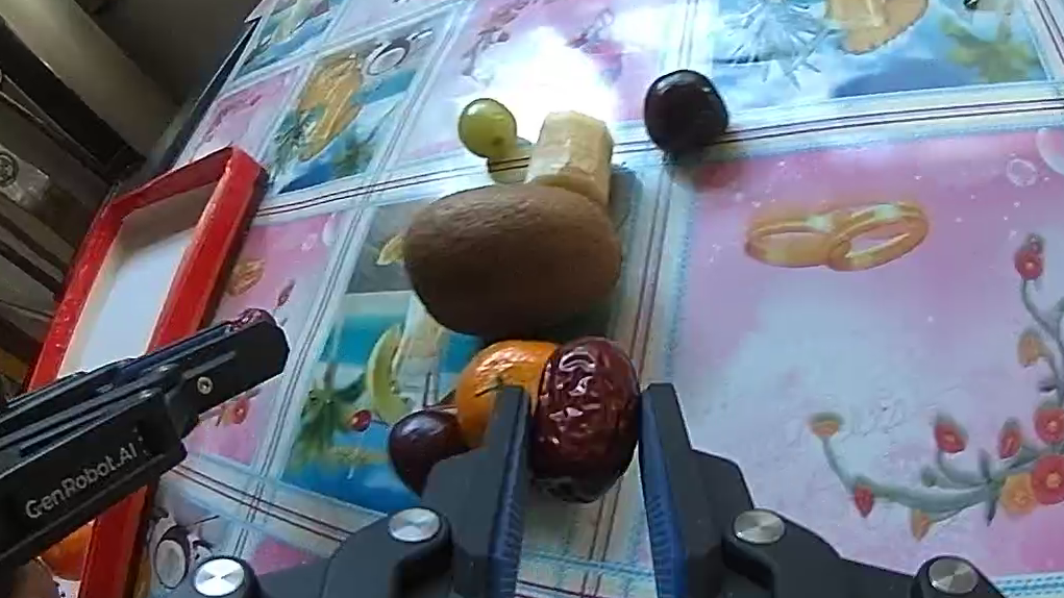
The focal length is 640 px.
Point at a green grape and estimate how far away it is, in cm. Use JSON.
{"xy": [487, 128], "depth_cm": 24.1}
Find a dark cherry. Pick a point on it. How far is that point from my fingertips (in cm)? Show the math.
Where the fingertips would meet: pixel (585, 422), depth ≈ 12.9 cm
Dark cherry: pixel (685, 115), depth ≈ 20.0 cm
Forward = object depth - fingertip depth = 20.0 - 12.9 = 7.1 cm
Right of the fingertips ≈ 3.2 cm
Down from the fingertips ≈ -7.8 cm
Straight-line distance = sqrt(forward^2 + right^2 + down^2) = sqrt(7.1^2 + 3.2^2 + (-7.8)^2) = 11.0 cm
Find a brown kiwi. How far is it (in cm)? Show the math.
Position in the image: (513, 260)
Edges: (403, 269), (621, 258)
Size in pixels = sqrt((621 - 403)^2 + (269 - 258)^2) = 218 px
Real size ≈ 6.3 cm
Depth = focal length * real size / size in pixels = 640 * 6.3 / 218 = 18.5 cm
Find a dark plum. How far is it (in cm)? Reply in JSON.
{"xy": [424, 446], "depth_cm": 16.3}
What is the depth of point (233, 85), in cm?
48.4
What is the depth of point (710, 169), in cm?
20.5
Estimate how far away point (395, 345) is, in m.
0.223
